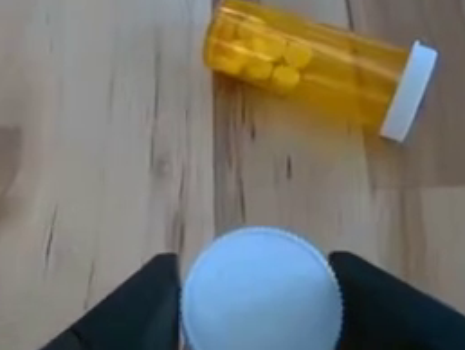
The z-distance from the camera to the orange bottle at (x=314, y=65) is 0.167 metres.
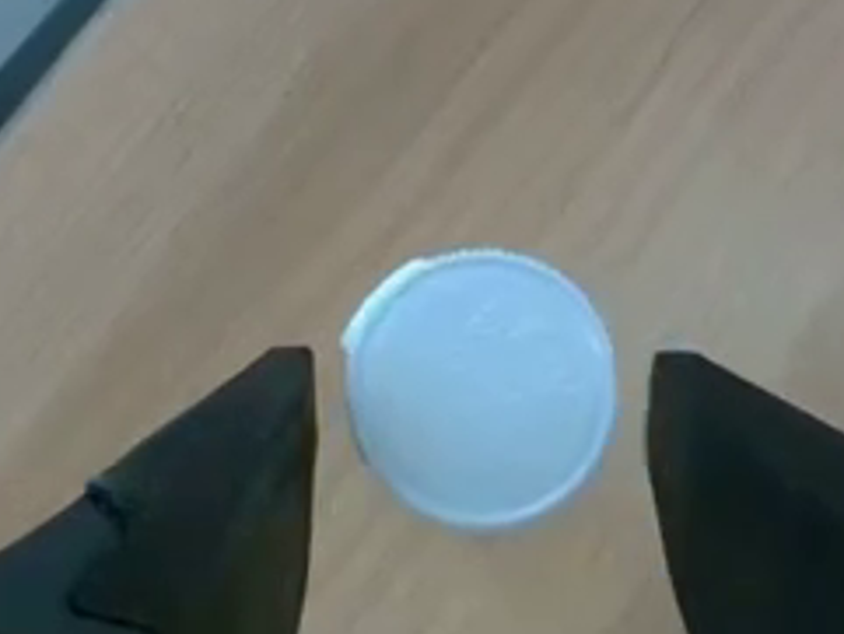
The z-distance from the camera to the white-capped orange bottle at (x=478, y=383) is 0.106 metres.
